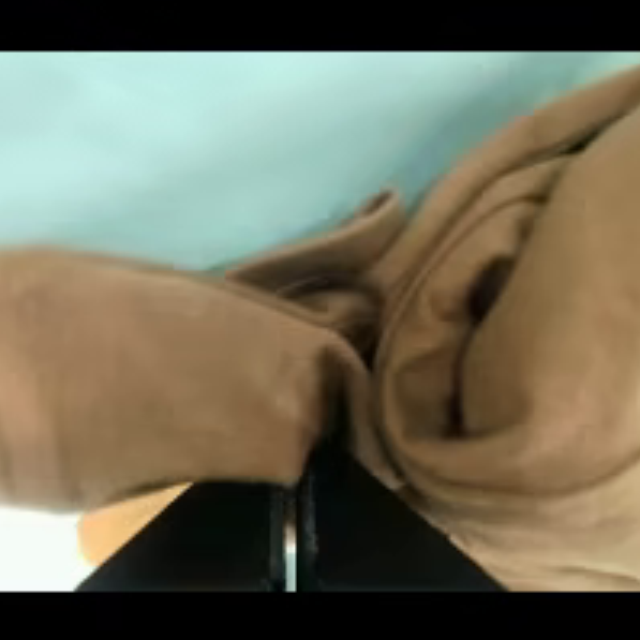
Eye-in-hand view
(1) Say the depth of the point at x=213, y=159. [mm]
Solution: About 134 millimeters
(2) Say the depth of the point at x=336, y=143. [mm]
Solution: About 146 millimeters
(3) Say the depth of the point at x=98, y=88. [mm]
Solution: About 116 millimeters
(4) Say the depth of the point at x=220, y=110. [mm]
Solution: About 130 millimeters
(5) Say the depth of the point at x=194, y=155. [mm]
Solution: About 131 millimeters
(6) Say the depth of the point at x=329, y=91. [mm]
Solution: About 140 millimeters
